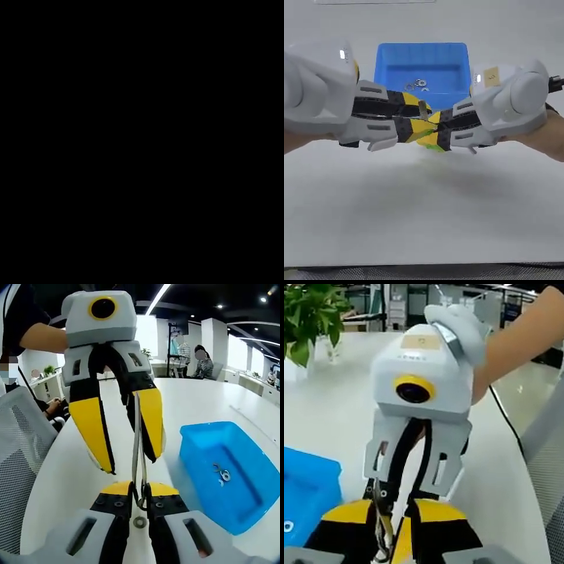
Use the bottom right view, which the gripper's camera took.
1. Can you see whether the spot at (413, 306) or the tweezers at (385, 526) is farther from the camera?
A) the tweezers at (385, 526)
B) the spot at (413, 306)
B)
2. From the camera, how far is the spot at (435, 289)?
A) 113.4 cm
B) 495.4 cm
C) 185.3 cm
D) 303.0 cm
B)
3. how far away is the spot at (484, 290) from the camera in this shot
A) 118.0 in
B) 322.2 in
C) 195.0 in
C)
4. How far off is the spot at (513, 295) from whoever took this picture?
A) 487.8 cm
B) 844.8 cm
A)
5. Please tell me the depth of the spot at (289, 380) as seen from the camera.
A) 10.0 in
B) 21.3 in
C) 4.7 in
B)
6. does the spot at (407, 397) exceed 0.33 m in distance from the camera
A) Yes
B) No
B)
